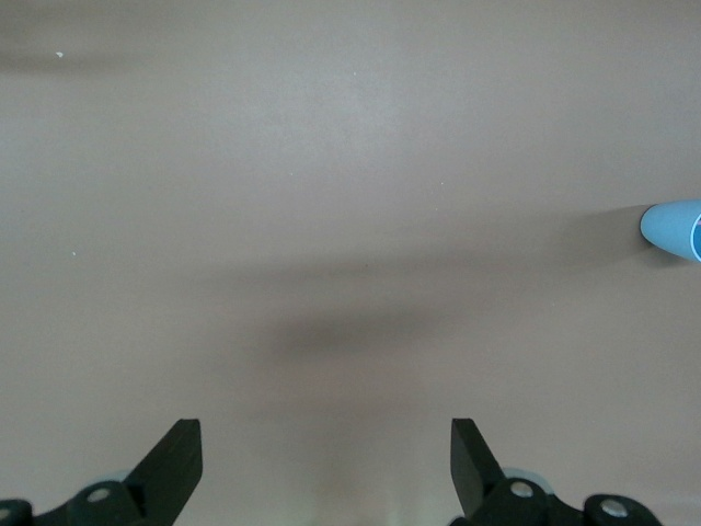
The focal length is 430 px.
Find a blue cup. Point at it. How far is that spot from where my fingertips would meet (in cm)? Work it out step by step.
Where the fingertips would meet: at (327, 428), depth ≈ 16.4 cm
Blue cup: at (670, 225), depth ≈ 51.2 cm
Forward = object depth − fingertip depth = 51.2 − 16.4 = 34.8 cm
Right of the fingertips ≈ 39.6 cm
Down from the fingertips ≈ -11.4 cm
Straight-line distance = √(forward² + right² + down²) = √(34.8² + 39.6² + (-11.4)²) = 53.9 cm
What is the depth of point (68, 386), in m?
0.617
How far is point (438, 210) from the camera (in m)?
0.562
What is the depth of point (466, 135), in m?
0.538
